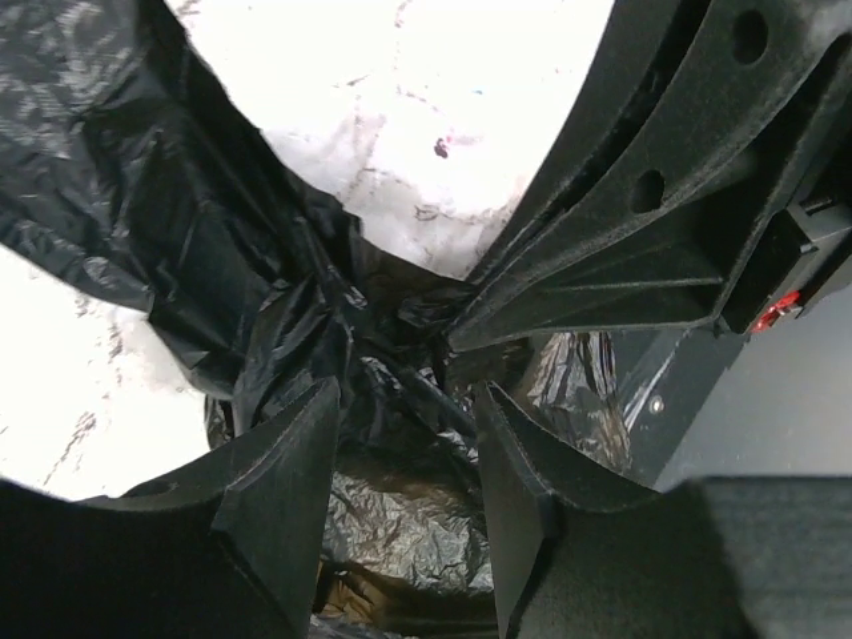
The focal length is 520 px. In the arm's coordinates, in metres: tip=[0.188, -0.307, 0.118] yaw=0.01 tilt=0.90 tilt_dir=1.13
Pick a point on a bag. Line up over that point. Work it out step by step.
Bag: at (400, 519)
Going straight down, the gripper lands at: (363, 373)
Gap right in the image ≈ 0.014 m
Gap up in the image ≈ -0.056 m
Image right, in the arm's axes = (cos(yaw), sin(yaw)) = (cos(0.01), sin(0.01)) = (1.000, 0.010)
Image up, in the arm's axes = (-sin(yaw), cos(yaw)) = (-0.010, 1.000)
Move = gap right · image right + gap up · image up = 0.014 · (1.000, 0.010) + (-0.056) · (-0.010, 1.000) = (0.015, -0.056) m
New position = tip + move = (0.188, -0.307) + (0.015, -0.056) = (0.203, -0.363) m
Length of the move = √(0.015² + (-0.056)²) = 0.058 m
Already lined up (within 0.02 m)? 0.058 ≥ 0.02, so no
